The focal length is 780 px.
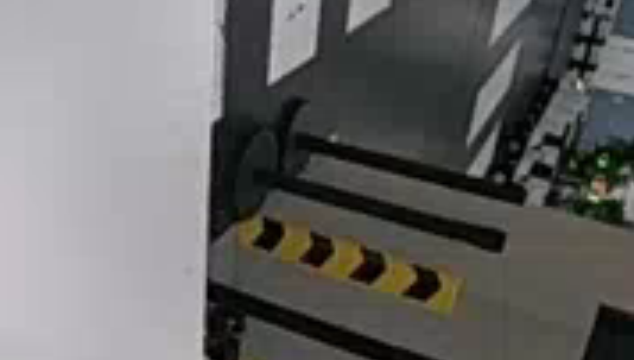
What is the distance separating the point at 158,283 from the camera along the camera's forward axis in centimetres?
67.4

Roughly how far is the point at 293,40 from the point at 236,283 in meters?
0.915

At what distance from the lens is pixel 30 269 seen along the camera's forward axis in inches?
19.72

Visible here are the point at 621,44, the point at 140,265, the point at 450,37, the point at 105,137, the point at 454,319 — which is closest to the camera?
the point at 105,137

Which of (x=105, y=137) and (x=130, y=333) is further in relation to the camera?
(x=130, y=333)

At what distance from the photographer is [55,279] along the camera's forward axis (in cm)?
53.0

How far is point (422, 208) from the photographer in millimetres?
3230

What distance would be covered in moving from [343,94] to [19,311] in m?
3.064

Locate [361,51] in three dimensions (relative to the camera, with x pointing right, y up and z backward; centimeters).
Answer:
(18.9, 57.5, -359.1)

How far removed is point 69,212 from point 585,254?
262.1 centimetres

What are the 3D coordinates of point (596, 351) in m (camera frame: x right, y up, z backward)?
(0.595, -0.370, -1.699)

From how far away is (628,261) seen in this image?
2853 mm

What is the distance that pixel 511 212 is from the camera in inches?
122.19

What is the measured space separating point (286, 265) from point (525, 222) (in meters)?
0.939

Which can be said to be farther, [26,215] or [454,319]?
[454,319]

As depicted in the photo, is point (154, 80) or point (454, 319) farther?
point (454, 319)

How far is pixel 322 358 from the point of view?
112.45 inches

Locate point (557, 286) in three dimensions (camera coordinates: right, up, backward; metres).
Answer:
(0.800, -0.365, -2.672)

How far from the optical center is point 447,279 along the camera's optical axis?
259.0cm

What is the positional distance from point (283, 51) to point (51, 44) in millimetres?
2320

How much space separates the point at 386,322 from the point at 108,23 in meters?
2.313

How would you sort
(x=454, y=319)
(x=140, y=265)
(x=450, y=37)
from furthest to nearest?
(x=450, y=37) → (x=454, y=319) → (x=140, y=265)

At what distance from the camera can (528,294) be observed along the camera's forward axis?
8.576 feet
